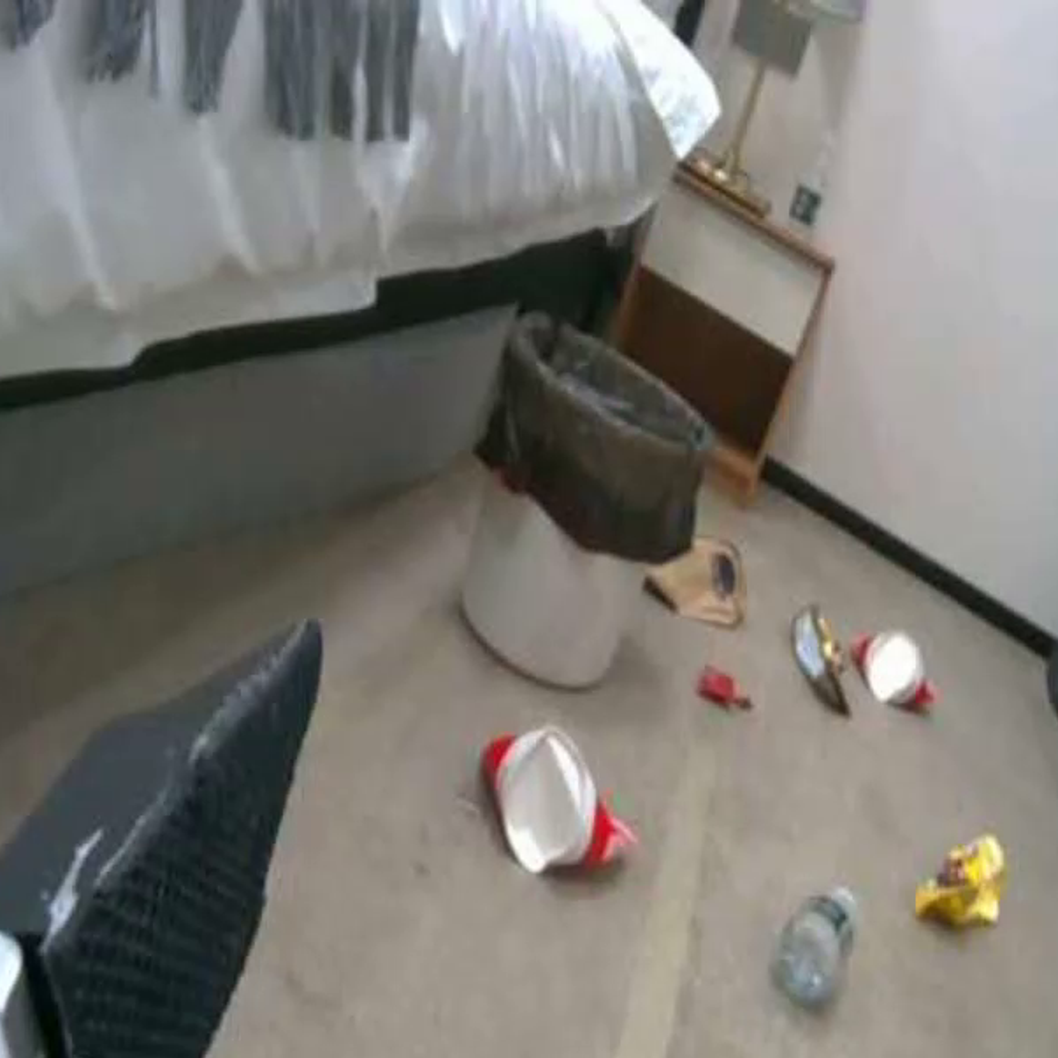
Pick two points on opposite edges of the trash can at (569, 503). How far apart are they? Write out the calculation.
Real size ≈ 23.6 cm
Endpoints: (487, 486), (693, 530)
Size in pixels = √((693 − 487)² + (530 − 486)²) = 211 px
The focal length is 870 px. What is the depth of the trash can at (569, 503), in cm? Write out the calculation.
Depth = focal length × real size / size in pixels = 870 × 23.6 / 211 = 97.3 cm
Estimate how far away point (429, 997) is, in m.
0.623
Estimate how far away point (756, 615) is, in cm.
146.5
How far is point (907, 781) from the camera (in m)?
1.256
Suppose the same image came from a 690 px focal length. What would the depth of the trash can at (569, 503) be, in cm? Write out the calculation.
Depth = focal length × real size / size in pixels = 690 × 23.6 / 211 = 77.2 cm
